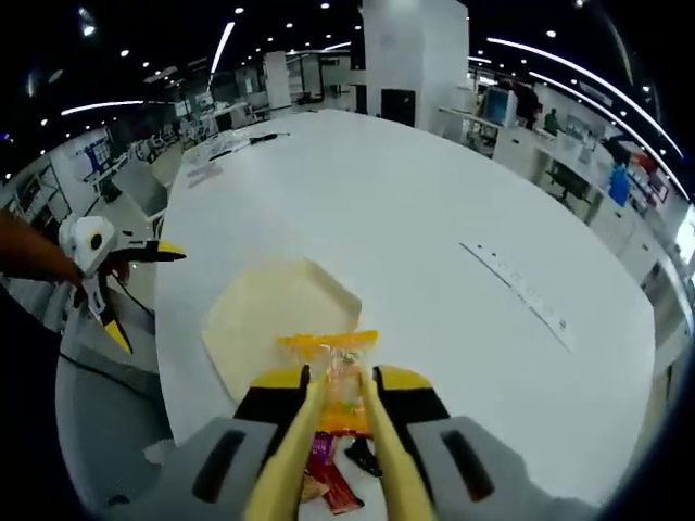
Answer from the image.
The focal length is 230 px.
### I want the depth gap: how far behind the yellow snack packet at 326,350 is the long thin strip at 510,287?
Approximately 63 mm

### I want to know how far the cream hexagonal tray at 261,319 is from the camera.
Approximately 304 mm

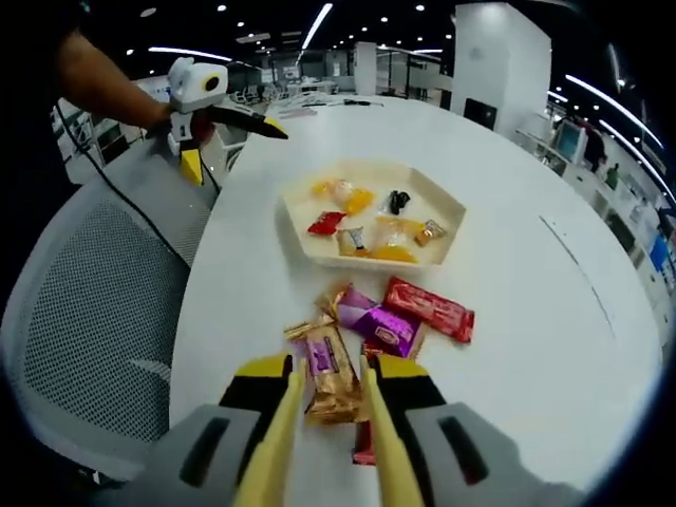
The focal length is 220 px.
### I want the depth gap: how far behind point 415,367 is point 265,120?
Approximately 200 mm

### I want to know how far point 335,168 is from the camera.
Approximately 306 mm

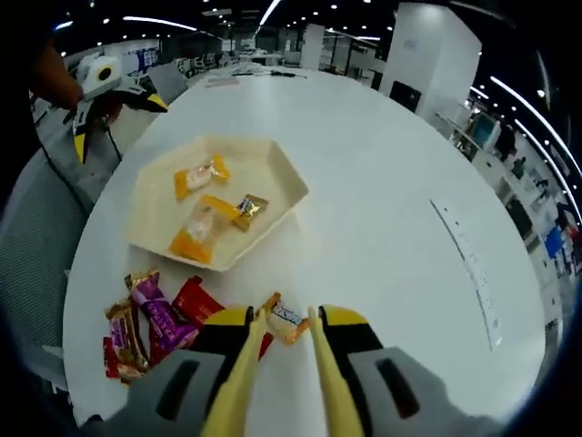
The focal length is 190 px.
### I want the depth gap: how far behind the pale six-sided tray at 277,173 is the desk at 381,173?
Approximately 61 mm

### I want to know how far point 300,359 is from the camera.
Approximately 126 mm

